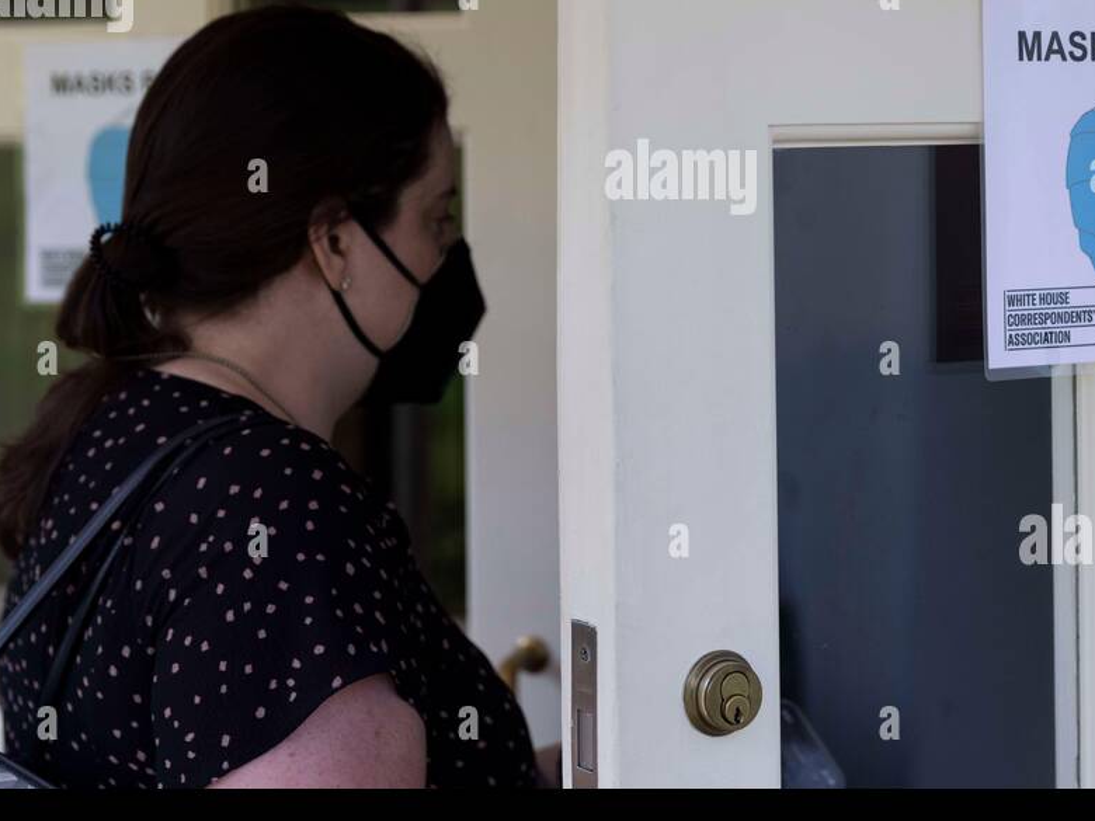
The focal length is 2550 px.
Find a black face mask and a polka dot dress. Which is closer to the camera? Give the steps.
Black face mask: pixel (424, 330), depth ~ 173.1 cm
Polka dot dress: pixel (235, 609), depth ~ 135.5 cm
Depths: 135.5 < 173.1
Closer: polka dot dress
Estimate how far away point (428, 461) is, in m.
2.025
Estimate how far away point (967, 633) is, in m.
1.397
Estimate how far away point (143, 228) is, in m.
1.538
